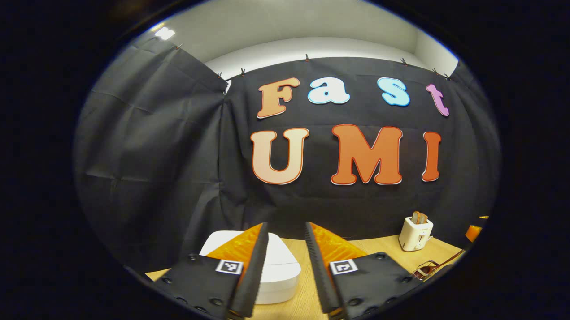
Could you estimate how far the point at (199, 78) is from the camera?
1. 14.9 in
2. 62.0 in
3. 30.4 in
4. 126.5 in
3. 30.4 in

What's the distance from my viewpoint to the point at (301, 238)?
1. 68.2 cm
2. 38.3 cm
1. 68.2 cm

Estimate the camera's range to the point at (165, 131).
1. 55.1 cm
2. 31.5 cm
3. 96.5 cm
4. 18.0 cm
1. 55.1 cm

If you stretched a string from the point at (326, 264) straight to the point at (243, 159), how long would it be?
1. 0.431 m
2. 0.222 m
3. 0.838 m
3. 0.838 m

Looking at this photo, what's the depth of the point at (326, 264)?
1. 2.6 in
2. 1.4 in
1. 2.6 in

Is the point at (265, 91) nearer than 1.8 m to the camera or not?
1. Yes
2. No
1. Yes

